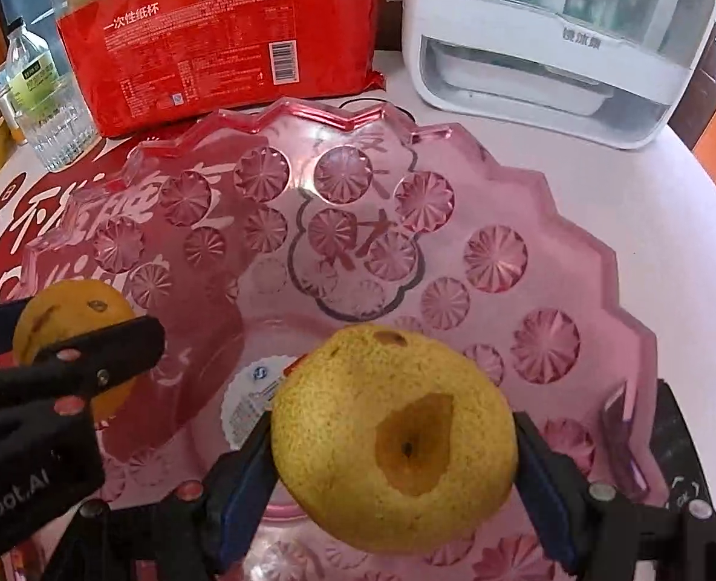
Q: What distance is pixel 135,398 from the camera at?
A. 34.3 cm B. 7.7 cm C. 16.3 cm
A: C
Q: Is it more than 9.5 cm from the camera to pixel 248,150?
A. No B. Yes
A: B
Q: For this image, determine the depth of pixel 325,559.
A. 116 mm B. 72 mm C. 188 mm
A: A
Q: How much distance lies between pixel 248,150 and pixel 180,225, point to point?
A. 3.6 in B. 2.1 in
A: B
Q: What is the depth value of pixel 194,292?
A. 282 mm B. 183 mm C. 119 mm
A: B
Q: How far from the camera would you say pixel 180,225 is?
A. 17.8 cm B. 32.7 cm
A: A
